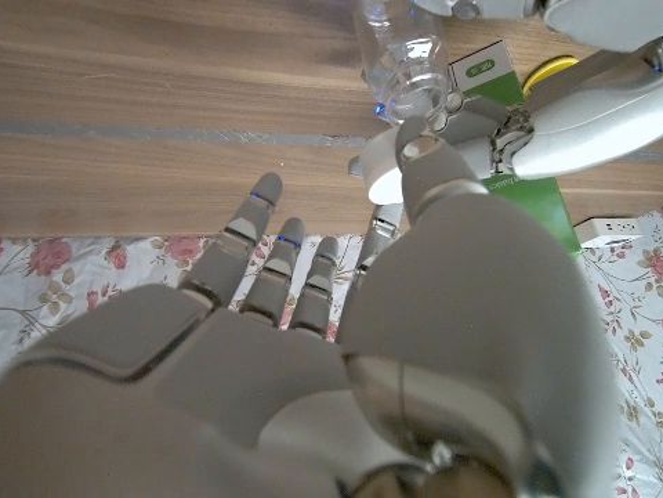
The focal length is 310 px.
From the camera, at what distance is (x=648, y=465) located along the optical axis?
0.583 m

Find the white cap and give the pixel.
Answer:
(387, 165)

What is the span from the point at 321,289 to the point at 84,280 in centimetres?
54.6

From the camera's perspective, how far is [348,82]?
0.312m

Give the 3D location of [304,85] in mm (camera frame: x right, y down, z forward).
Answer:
(-26, -149, 309)

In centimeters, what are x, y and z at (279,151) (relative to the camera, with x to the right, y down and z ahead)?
(-6.5, -11.2, 39.0)

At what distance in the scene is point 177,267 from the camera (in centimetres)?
55.5

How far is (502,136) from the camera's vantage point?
191 mm

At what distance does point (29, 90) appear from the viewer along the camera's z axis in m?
0.282

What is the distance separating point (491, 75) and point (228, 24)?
0.232m

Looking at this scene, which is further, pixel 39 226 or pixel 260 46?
pixel 39 226

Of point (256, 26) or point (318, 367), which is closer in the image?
point (318, 367)

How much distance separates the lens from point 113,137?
0.339 metres

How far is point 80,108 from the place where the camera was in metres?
0.304

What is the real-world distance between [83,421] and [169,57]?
0.991 ft

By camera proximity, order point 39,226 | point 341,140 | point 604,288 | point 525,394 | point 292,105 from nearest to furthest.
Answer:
point 525,394 < point 292,105 < point 341,140 < point 39,226 < point 604,288

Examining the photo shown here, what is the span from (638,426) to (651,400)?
62mm

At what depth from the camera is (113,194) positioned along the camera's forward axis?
42.6cm
